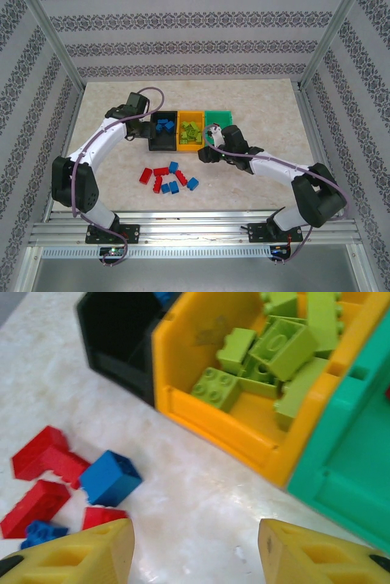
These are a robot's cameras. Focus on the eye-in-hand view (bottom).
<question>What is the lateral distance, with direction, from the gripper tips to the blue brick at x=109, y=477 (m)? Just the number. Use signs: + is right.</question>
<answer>-0.072</answer>
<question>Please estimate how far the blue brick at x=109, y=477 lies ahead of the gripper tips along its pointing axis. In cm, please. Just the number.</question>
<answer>10.0</answer>
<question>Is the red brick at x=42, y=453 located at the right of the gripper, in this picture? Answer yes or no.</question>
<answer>no</answer>
